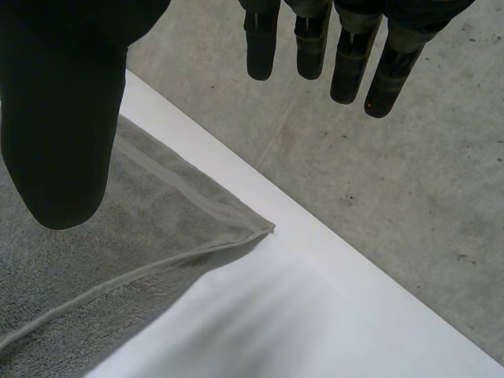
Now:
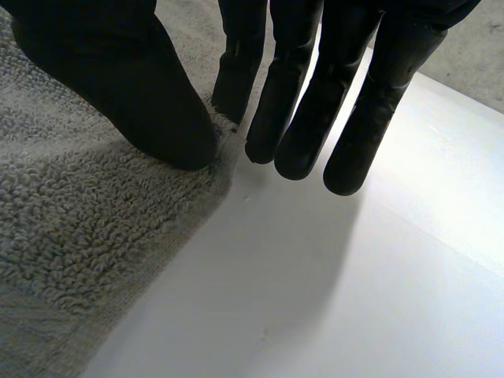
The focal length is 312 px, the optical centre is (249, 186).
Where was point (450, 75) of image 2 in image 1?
[421, 287]
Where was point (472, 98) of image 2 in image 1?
[443, 317]
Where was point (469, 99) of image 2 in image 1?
[438, 321]
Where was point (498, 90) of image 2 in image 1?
[470, 318]
